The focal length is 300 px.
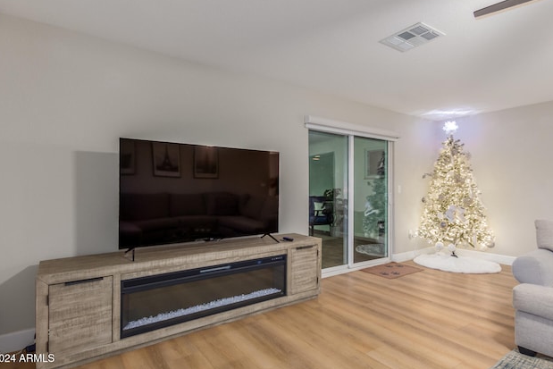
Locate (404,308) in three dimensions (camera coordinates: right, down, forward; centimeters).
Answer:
(129, 125, 301)

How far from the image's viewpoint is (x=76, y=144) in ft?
8.08

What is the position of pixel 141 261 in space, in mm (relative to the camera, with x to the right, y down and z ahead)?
(-1016, 578, 2253)

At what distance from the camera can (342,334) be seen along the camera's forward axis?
2.46 meters

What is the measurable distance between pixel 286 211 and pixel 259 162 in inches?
34.3

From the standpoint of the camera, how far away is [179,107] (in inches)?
115

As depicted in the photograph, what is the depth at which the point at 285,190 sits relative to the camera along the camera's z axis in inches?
145

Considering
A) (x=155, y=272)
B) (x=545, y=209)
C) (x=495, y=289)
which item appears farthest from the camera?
(x=545, y=209)

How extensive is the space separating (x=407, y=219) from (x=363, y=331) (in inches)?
122

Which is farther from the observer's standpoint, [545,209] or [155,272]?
[545,209]

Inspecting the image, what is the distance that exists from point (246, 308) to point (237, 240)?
66cm

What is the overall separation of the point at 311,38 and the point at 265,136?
1.25 meters

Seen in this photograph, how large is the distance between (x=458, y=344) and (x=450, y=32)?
2.46 metres

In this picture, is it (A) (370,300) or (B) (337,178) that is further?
(B) (337,178)

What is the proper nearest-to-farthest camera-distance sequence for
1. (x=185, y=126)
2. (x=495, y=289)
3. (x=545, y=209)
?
(x=185, y=126), (x=495, y=289), (x=545, y=209)

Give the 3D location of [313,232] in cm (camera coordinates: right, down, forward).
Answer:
(50, 65, 404)

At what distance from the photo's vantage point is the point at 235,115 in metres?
3.29

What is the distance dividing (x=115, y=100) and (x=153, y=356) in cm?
209

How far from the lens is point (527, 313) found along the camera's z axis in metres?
2.15

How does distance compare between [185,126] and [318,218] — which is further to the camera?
[318,218]

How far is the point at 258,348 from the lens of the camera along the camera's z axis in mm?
2237

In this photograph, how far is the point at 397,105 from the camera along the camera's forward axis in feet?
15.1

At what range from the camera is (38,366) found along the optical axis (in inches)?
72.9
